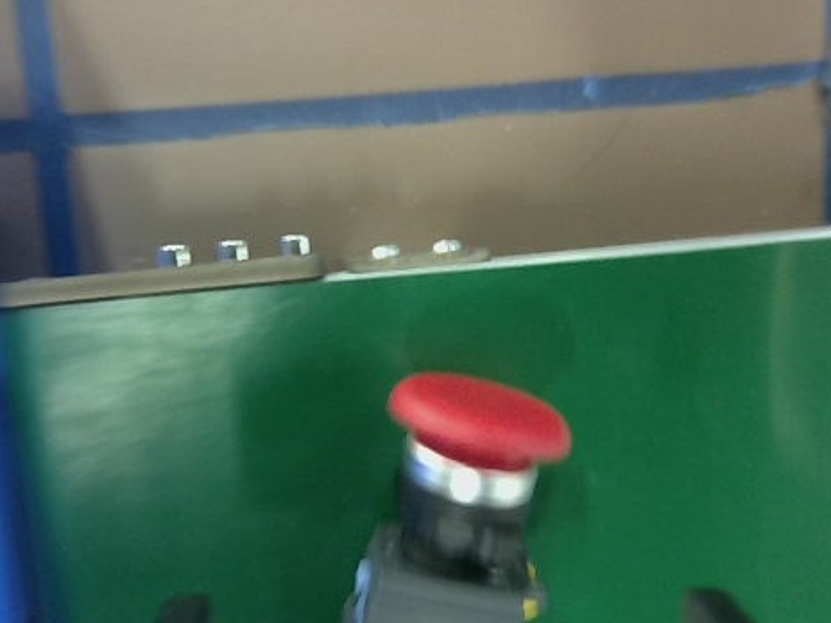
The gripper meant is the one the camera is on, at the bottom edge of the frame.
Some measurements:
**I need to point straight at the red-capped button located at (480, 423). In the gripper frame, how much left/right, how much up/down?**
Move 12mm to the right and 28mm up.

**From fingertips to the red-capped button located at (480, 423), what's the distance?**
It's 52mm.

